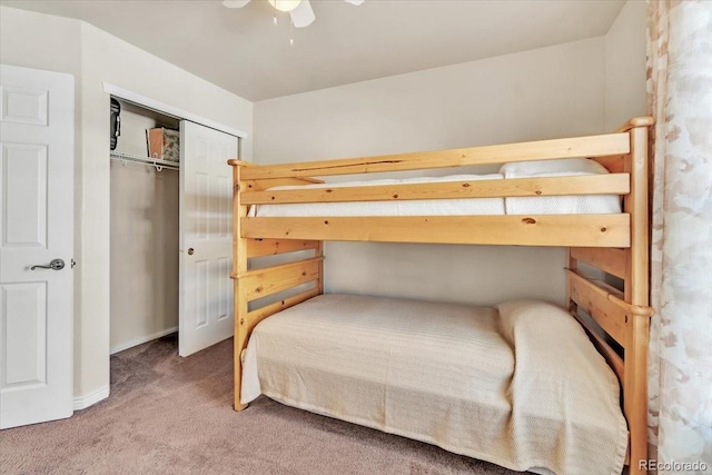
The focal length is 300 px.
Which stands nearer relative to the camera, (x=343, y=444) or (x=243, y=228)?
(x=343, y=444)

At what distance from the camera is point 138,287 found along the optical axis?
2.83 m

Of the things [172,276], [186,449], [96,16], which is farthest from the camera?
[172,276]

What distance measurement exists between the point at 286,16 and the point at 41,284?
2.13m

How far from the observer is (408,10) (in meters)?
1.76

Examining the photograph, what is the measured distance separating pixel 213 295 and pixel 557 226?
2.77 m

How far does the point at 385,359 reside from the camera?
1511 millimetres

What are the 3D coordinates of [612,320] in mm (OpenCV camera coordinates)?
(1134, 369, 1317)

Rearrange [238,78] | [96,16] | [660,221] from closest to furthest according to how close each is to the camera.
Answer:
[660,221], [96,16], [238,78]

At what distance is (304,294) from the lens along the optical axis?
2.45m

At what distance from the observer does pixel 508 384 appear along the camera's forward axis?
130 centimetres

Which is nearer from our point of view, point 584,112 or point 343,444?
point 343,444

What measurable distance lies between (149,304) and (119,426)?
1.50m

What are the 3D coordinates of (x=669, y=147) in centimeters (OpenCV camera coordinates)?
(102, -29, 97)

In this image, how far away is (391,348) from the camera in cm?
152

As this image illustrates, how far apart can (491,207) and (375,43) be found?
1.52m

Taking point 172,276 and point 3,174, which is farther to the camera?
point 172,276

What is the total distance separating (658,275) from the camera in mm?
1043

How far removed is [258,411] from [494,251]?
1.96m

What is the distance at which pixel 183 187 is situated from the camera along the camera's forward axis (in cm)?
251

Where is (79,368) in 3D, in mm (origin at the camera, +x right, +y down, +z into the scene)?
(-1714, 814, 1847)

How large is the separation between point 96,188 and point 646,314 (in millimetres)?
2919

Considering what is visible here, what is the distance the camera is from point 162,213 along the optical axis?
302 cm
